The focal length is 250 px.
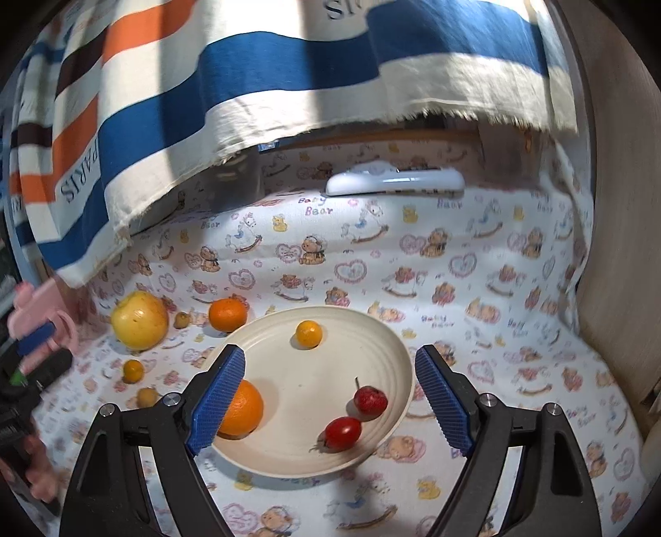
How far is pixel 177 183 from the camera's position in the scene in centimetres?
21.4

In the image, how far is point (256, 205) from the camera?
270 mm

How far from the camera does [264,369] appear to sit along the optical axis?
0.238 metres

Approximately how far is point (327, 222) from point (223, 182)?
139mm

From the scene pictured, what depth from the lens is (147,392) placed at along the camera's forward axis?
19.3 centimetres

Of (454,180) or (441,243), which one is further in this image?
(441,243)

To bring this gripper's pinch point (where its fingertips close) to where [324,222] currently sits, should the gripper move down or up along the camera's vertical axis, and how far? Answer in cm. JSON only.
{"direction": "up", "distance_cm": 9.2}

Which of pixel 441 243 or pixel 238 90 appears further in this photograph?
pixel 441 243

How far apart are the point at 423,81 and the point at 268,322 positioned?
28.3cm

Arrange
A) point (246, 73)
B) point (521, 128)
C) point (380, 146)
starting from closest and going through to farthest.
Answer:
point (246, 73) < point (521, 128) < point (380, 146)

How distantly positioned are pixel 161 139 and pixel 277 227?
0.530 ft

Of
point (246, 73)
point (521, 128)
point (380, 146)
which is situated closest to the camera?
point (246, 73)

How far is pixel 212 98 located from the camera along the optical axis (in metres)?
0.150

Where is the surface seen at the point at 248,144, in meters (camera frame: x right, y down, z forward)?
(-0.065, -0.106, 0.174)

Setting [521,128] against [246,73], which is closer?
[246,73]

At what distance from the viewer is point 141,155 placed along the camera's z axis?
6.75 inches

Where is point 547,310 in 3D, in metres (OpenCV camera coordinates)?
(0.307, 0.045, 0.260)

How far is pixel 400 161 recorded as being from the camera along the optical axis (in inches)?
12.44

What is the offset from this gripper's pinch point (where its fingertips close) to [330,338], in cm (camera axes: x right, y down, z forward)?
(-0.2, 2.7, 13.6)

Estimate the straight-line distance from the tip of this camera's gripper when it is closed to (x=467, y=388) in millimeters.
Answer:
73

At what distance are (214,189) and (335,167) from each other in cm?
16.5

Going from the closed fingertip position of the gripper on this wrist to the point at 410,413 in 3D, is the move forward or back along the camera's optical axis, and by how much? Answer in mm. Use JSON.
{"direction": "forward", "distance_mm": 48}

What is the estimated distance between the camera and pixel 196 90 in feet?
0.549

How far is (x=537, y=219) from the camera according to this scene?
0.701ft

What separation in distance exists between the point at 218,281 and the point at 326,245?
151 millimetres

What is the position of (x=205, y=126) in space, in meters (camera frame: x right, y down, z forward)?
(-0.111, -0.136, 0.177)

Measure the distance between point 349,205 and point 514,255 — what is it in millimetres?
200
